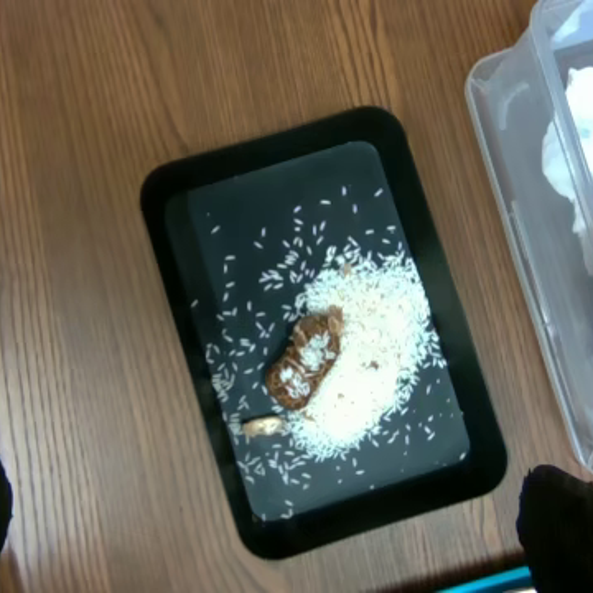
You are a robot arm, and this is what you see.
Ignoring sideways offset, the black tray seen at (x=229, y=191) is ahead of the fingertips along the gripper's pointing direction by 32.0 cm.
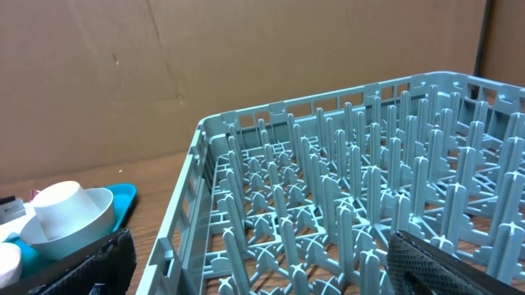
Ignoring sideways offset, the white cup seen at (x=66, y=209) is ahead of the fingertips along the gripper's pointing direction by 21.6 cm.
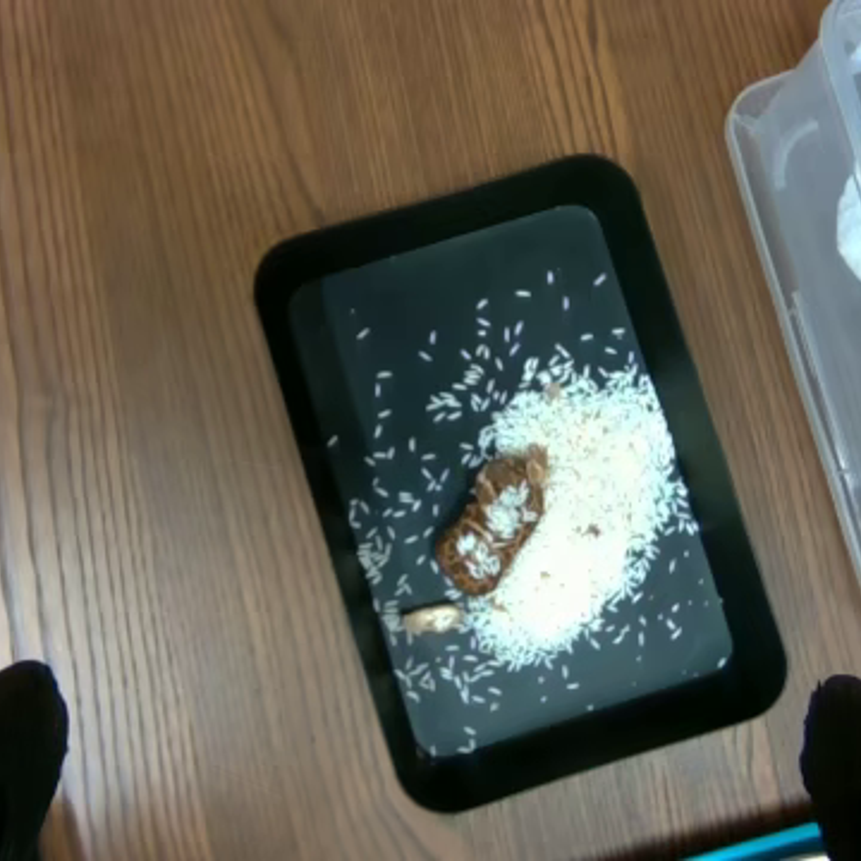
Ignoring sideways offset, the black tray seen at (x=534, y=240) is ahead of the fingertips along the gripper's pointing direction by 33.1 cm.
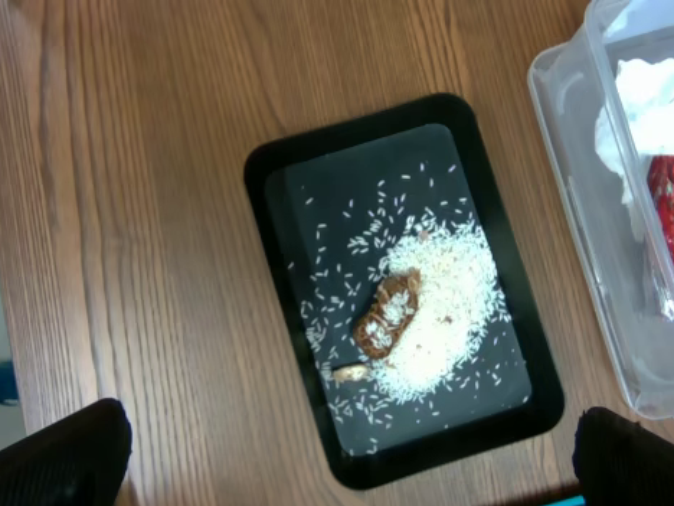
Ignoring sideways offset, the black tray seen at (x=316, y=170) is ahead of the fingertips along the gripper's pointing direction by 31.9 cm.
